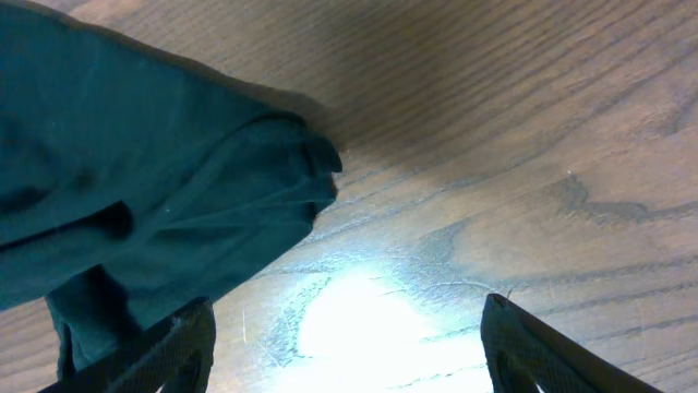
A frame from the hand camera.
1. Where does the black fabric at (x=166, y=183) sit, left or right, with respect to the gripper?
Left.
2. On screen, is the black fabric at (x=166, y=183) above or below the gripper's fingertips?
Above.
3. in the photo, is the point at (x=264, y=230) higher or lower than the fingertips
Higher.
